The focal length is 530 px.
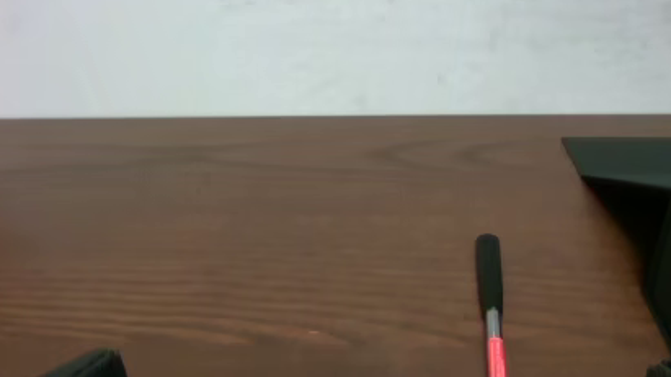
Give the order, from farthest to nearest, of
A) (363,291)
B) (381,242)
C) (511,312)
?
(381,242), (363,291), (511,312)

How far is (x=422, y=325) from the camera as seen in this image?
327 mm

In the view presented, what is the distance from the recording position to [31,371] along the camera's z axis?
32.8 centimetres

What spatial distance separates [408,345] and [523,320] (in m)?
0.075

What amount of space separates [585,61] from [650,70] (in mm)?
70

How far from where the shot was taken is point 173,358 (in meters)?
0.326

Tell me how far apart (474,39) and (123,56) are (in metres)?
0.389

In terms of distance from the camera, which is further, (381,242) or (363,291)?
(381,242)

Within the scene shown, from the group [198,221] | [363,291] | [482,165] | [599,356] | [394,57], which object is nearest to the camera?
[599,356]

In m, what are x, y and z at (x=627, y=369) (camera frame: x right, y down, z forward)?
(0.165, 0.102, 0.281)

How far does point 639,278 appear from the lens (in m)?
0.342

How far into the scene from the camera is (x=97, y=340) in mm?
345

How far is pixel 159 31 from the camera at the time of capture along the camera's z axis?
0.598 meters

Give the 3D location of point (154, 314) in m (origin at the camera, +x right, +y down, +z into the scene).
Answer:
(-0.118, 0.083, 0.361)

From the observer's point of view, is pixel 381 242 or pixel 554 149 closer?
pixel 381 242

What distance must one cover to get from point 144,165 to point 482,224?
13.42 inches

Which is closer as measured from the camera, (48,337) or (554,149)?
(48,337)

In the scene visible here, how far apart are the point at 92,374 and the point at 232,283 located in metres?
0.296

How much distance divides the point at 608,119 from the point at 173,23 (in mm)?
481

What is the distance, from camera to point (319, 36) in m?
0.570

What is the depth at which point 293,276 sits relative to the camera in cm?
38.2

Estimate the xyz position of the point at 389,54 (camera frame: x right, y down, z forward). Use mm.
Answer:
(59, -143, 566)

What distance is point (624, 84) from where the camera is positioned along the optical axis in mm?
538
